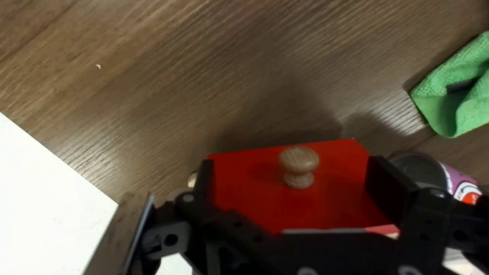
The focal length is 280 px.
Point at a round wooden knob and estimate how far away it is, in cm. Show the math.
Location: (298, 157)
Opposite edges: (299, 146), (299, 188)
Size in pixels = 188 − 146 = 42 px
Physical size ≈ 2.5 cm
Depth = focal length × physical size / size in pixels = 280 × 2.5 / 42 = 16.7 cm
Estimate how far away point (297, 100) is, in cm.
20.9
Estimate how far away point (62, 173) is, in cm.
22.3
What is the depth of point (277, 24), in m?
0.184
